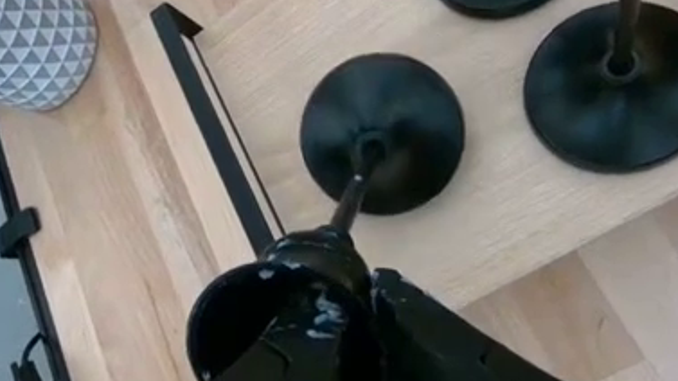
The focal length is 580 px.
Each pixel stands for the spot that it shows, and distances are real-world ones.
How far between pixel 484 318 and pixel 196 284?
225mm

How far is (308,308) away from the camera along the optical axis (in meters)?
0.086

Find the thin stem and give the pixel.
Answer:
[351,198]

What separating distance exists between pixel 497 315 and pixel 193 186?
0.259m

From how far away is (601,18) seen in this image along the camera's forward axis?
0.766ft

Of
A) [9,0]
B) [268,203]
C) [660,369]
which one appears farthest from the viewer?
[9,0]

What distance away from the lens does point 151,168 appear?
19.64 inches

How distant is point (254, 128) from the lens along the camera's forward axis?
300mm

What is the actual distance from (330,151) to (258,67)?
97mm

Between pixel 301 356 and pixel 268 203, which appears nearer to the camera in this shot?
pixel 301 356

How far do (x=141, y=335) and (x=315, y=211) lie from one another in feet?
0.911

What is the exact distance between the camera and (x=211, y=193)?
0.473 m

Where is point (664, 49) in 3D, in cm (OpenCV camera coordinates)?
(11.9, -5.2, 22.2)

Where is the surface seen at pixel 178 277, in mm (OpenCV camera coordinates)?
(-134, 73, 473)

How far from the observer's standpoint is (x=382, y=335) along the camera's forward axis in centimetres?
9.2

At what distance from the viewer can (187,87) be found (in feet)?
0.918

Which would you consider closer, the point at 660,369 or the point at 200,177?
the point at 660,369

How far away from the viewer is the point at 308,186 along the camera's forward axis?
0.284 m
